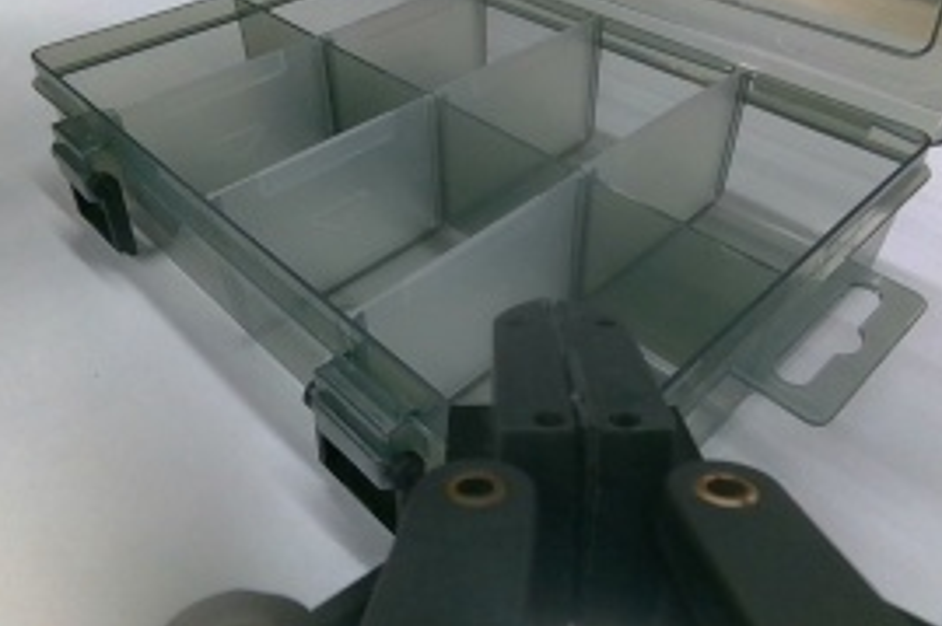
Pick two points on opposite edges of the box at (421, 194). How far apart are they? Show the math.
Physical size ≈ 20.0 cm
Opposite edges: (75, 194), (912, 194)
Size in the image = 912 - 75 = 837 px
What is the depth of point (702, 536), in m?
0.06
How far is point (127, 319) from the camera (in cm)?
19.1
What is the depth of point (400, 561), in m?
0.06
